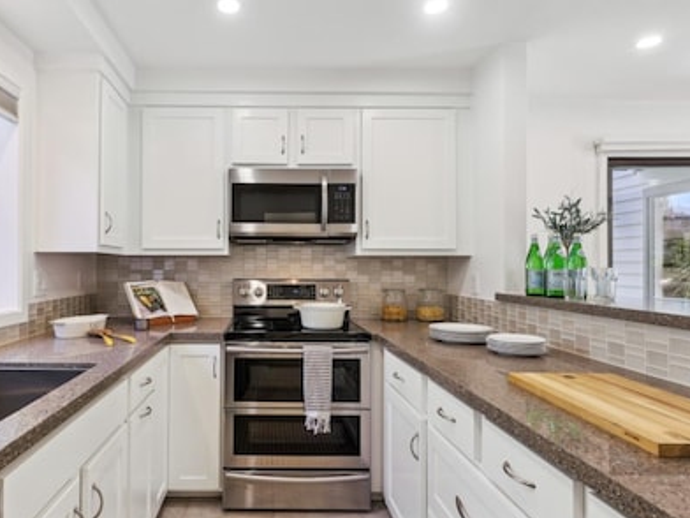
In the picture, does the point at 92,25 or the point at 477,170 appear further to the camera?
the point at 477,170

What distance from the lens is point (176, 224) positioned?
2705 millimetres

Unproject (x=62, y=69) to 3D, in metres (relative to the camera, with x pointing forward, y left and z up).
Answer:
(2.18, 1.38, 0.92)

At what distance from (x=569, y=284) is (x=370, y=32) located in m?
1.48

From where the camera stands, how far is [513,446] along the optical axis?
1161mm

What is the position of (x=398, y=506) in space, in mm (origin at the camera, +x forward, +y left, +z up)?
(2104, -222, -1092)

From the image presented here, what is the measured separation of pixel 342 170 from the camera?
284 cm

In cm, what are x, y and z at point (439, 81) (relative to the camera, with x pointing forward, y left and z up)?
(294, -52, 102)

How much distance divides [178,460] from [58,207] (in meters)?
1.40

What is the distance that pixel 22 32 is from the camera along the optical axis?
6.35 ft

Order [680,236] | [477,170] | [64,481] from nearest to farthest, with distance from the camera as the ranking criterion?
[64,481]
[477,170]
[680,236]

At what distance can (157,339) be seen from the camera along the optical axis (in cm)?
209

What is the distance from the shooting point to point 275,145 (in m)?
2.78

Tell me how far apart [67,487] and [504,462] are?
1.08 m

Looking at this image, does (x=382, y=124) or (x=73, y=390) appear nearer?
(x=73, y=390)

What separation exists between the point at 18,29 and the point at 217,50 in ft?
3.08

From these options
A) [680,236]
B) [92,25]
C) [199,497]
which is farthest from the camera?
[680,236]

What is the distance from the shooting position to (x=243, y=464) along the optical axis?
7.50 feet

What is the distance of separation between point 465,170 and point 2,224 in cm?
246

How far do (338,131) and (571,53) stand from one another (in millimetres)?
1281

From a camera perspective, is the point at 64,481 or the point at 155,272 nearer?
the point at 64,481

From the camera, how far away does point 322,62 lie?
272cm

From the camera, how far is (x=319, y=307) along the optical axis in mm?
2547
